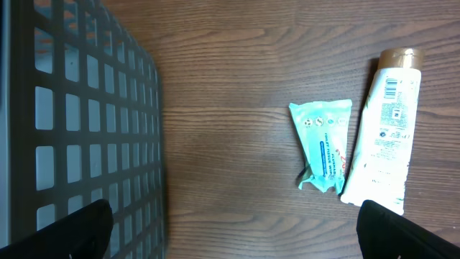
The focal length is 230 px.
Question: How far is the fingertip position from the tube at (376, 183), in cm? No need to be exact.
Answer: 29

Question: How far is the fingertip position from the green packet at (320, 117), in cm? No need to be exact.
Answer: 26

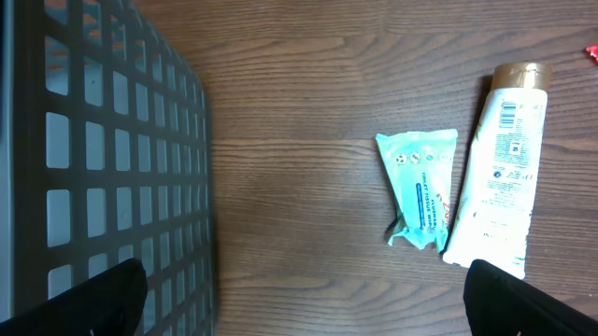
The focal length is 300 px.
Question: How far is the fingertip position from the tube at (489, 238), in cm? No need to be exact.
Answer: 29

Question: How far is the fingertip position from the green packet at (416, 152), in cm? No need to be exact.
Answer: 26

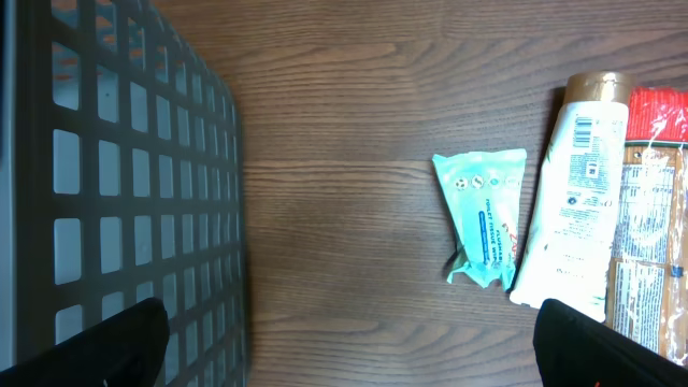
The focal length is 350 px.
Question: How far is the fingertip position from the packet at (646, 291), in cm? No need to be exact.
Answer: 32

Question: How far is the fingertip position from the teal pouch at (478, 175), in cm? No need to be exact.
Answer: 26

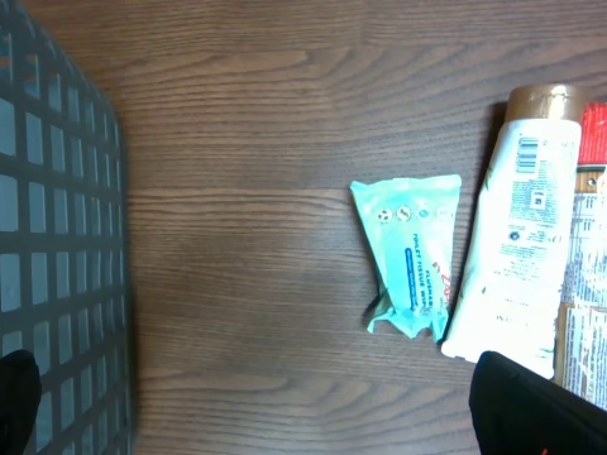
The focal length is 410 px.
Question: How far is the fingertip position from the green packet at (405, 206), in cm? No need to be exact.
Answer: 26

